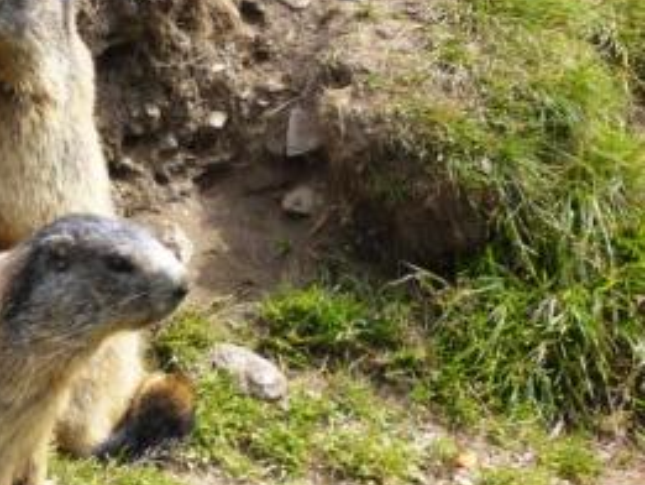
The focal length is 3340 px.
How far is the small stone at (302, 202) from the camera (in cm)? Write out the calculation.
Edges: (281, 200), (319, 200)
True size ≈ 3.9 cm
Apparent size = 319 − 281 = 38 px
Distance from the camera = focal length × true size ÷ apparent size = 3340 × 3.9 ÷ 38 = 342.8 cm
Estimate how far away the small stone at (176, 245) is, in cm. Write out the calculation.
Edges: (160, 224), (193, 260)
True size ≈ 4.6 cm
Apparent size = √((193 − 160)² + (260 − 224)²) = 49 px
Distance from the camera = focal length × true size ÷ apparent size = 3340 × 4.6 ÷ 49 = 313.6 cm
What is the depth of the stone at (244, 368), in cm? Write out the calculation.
Edges: (214, 345), (285, 395)
True size ≈ 7.8 cm
Apparent size = √((285 − 214)² + (395 − 345)²) = 87 px
Distance from the camera = focal length × true size ÷ apparent size = 3340 × 7.8 ÷ 87 = 299.4 cm
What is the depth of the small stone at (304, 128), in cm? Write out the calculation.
Edges: (301, 105), (301, 156)
True size ≈ 5.2 cm
Apparent size = 156 − 105 = 51 px
Distance from the camera = focal length × true size ÷ apparent size = 3340 × 5.2 ÷ 51 = 340.5 cm
